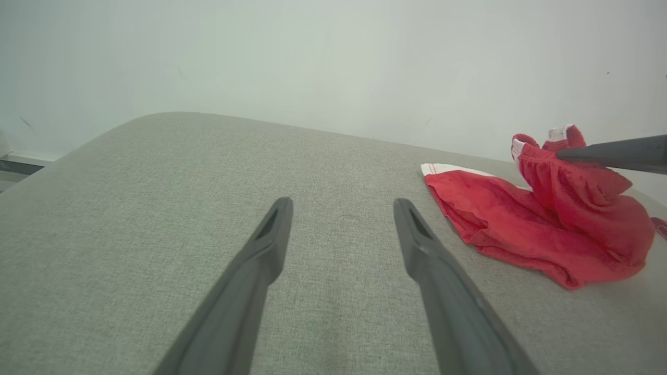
From the camera's point of view, is point (143, 165) or point (529, 292) farther away?
point (143, 165)

What's the z-distance of the garment at (547, 229) from the camera? Roughly is fine.
0.25 m

Point (363, 211) — depth? Roughly is fine.
0.26 m

